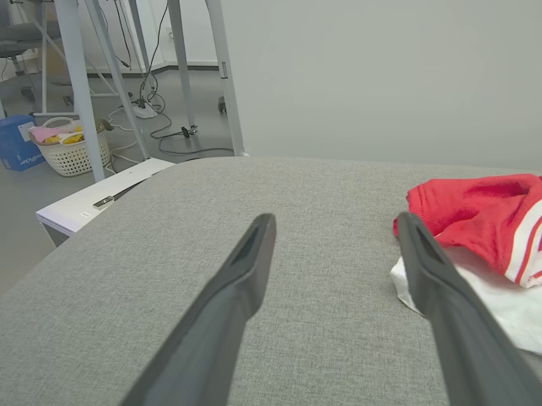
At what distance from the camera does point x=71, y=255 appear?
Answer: 351 millimeters.
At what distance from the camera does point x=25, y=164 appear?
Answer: 1495 millimeters.
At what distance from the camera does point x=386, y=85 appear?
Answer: 595 millimeters.
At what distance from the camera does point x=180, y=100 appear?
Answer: 2290 millimeters.
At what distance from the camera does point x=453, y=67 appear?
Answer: 531 millimeters.
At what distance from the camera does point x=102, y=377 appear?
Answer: 223 millimeters.
